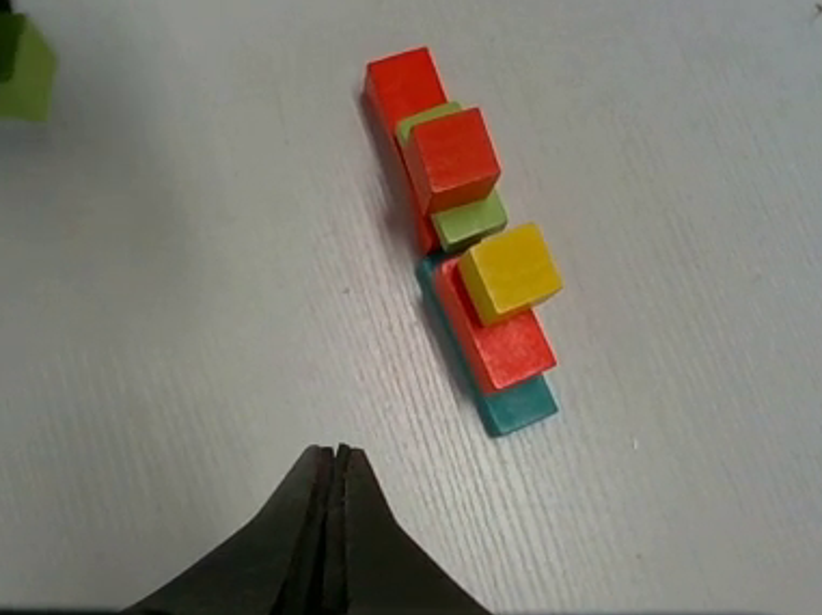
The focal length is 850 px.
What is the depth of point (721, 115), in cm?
35.6
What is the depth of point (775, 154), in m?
0.35
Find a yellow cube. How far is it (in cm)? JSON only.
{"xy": [508, 270], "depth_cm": 27.7}
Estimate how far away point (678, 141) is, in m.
0.35
